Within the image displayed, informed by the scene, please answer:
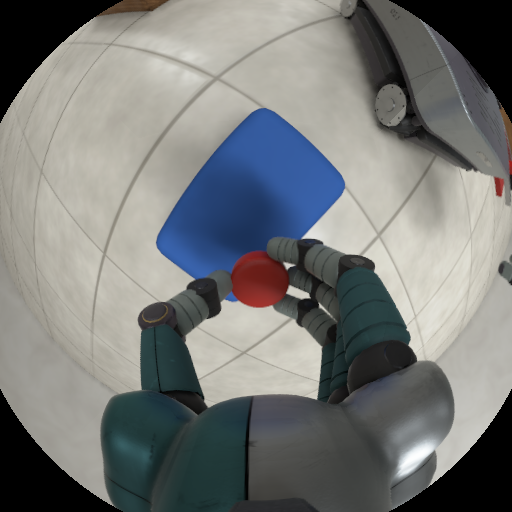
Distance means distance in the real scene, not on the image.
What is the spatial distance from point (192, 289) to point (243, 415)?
139 millimetres

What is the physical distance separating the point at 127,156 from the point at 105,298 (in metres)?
0.521

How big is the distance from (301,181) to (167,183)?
305 millimetres

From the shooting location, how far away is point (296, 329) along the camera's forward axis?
53.2 centimetres

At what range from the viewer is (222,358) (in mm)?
591

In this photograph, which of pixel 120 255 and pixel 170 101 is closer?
pixel 170 101

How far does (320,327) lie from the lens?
0.153 metres

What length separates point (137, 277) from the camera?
0.447m

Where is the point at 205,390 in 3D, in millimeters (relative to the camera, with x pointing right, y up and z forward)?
(-278, -739, 727)

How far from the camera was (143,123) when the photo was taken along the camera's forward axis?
0.283 metres

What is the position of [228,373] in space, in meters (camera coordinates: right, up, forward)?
(-0.121, -0.518, 0.639)

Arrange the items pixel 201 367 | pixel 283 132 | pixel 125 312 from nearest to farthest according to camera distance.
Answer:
1. pixel 283 132
2. pixel 125 312
3. pixel 201 367

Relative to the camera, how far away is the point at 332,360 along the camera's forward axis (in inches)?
4.45

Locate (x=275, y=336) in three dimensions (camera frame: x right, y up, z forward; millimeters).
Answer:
(66, -272, 542)

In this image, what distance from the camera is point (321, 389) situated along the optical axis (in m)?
0.096

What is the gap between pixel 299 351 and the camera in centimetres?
58.3

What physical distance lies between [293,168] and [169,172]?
0.941 ft

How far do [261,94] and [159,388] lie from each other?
1.610 ft

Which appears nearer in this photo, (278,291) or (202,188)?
(278,291)

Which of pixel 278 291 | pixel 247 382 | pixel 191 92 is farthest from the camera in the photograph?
pixel 247 382

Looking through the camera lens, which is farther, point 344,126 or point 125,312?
point 125,312

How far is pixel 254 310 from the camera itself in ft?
1.621

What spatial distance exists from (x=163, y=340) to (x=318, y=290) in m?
0.139
